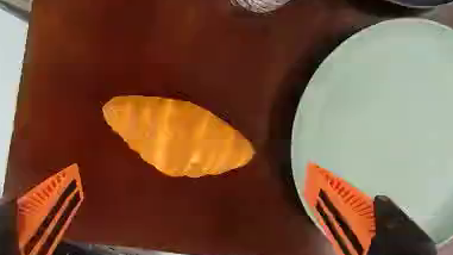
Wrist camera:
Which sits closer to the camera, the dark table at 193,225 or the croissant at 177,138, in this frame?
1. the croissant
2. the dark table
1
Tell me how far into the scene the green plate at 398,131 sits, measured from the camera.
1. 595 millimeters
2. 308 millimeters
2
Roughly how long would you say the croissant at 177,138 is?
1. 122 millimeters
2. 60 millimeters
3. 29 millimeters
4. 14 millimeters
1
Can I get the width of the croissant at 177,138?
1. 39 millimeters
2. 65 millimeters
2
